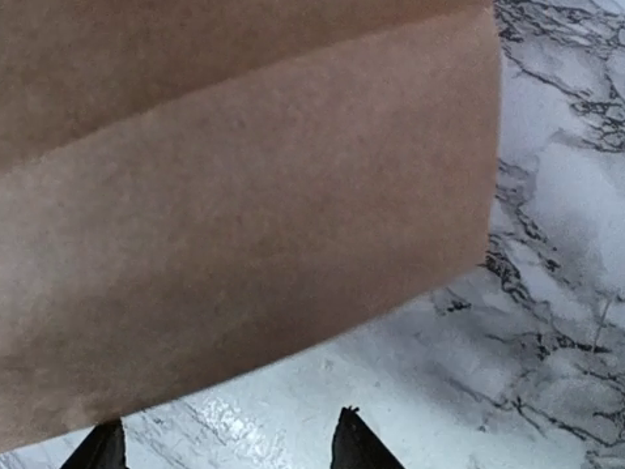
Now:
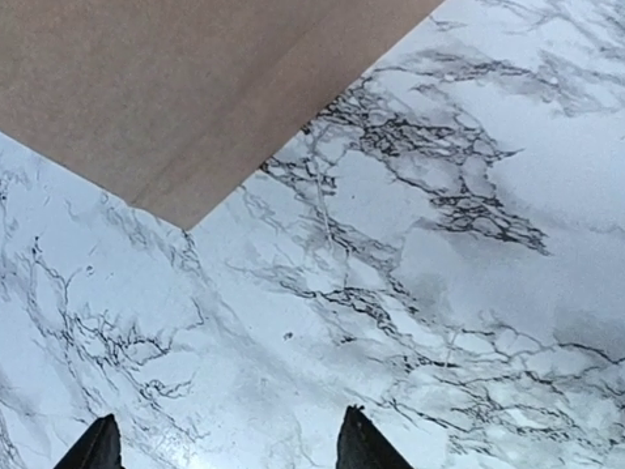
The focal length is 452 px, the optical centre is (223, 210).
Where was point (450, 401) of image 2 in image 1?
[593, 402]
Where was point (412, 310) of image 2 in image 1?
[551, 265]
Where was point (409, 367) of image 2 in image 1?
[544, 351]
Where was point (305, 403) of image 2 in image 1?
[389, 399]
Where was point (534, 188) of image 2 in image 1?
out of view
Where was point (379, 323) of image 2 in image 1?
[505, 283]
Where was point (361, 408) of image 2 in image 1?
[471, 409]
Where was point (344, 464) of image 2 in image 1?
on the gripper
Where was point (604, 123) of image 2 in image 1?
out of view
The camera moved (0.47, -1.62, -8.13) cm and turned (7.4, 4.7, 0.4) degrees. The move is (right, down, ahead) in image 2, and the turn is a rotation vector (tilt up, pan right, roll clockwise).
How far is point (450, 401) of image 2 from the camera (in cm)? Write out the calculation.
In image 1: (593, 402)
Lens distortion: too large to triangulate
Depth by eye ≈ 18.8 cm
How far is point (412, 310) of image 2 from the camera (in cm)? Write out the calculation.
In image 1: (551, 265)
Lens distortion: too large to triangulate
Depth by eye ≈ 20.9 cm
